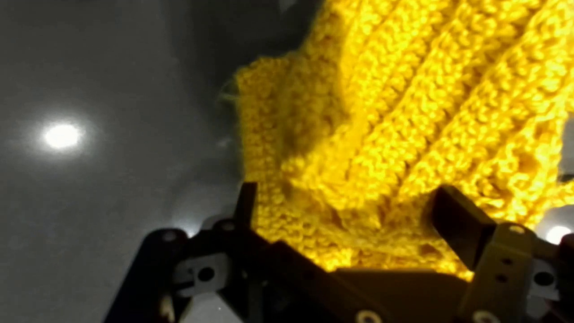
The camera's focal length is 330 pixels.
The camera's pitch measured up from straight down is 14 deg.
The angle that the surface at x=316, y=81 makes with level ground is 16 deg.
